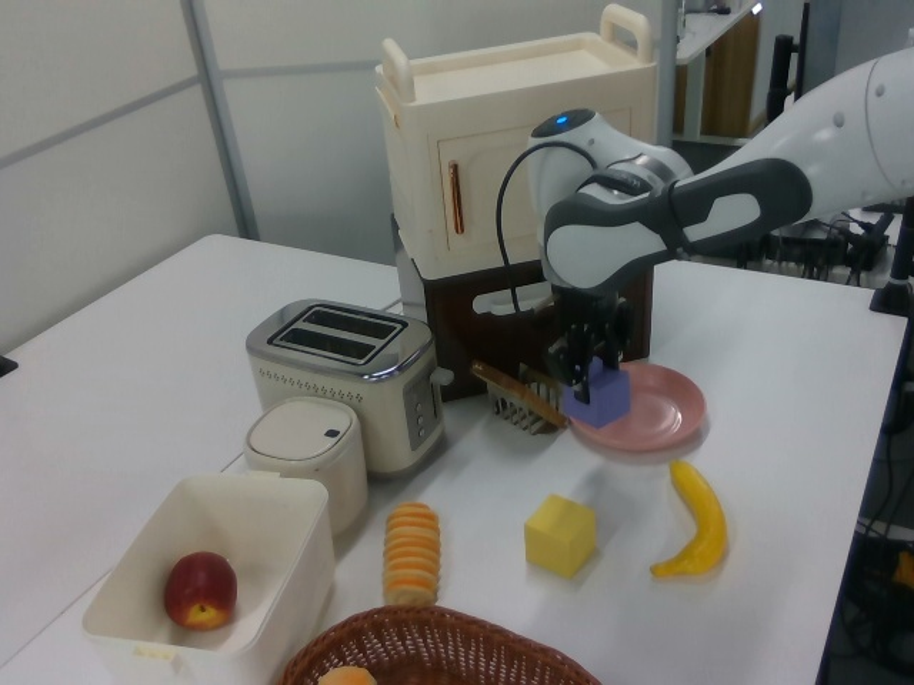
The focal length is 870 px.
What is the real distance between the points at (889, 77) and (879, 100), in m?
0.02
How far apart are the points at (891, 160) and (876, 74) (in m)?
0.07
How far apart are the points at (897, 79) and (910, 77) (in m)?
0.009
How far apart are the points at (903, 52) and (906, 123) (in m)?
0.06
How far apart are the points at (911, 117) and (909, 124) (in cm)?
0.5
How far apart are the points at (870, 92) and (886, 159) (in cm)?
5.1
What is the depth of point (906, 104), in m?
0.62
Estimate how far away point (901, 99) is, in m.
0.62
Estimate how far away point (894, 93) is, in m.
0.63
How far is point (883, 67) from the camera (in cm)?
64.5
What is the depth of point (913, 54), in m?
0.63
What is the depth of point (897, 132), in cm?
62.8
